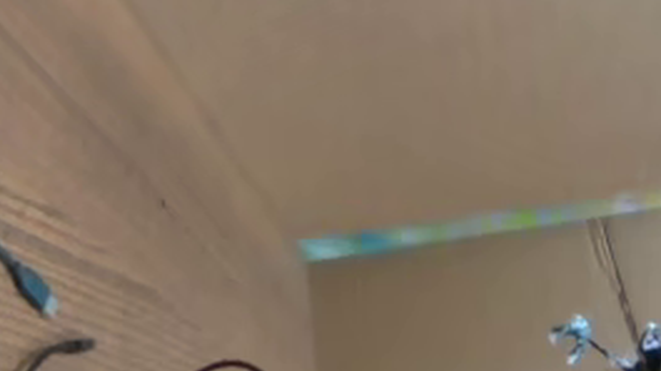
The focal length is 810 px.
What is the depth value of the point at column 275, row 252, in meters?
About 1.12 metres
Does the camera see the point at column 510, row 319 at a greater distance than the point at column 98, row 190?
Yes
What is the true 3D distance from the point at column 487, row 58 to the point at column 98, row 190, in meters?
About 0.47 metres
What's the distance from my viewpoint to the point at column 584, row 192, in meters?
About 1.21 metres
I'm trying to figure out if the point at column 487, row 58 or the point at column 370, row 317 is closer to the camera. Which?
The point at column 487, row 58
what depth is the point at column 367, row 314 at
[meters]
About 1.27 metres
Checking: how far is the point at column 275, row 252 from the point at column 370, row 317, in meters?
About 0.23 metres
